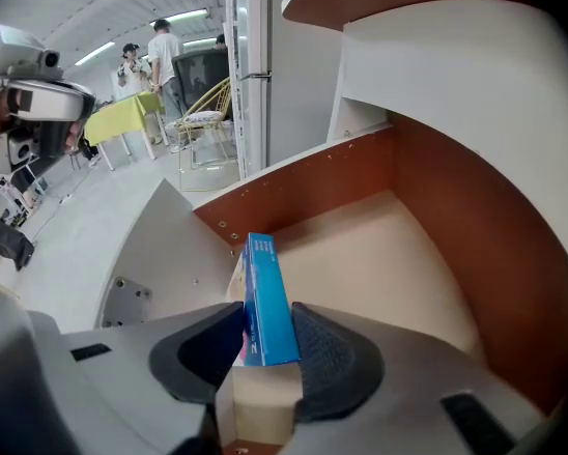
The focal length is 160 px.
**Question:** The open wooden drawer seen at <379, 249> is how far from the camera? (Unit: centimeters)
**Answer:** Roughly 17.9 cm.

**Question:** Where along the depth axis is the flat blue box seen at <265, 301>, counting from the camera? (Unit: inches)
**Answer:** About 4.1 in from the camera.

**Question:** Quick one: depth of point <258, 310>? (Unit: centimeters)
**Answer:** I'd say 9.8 cm.

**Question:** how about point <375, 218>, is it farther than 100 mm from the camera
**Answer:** Yes

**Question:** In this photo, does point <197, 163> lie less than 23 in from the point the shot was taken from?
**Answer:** No

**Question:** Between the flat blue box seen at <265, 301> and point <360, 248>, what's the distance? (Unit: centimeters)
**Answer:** roughly 14.0 cm

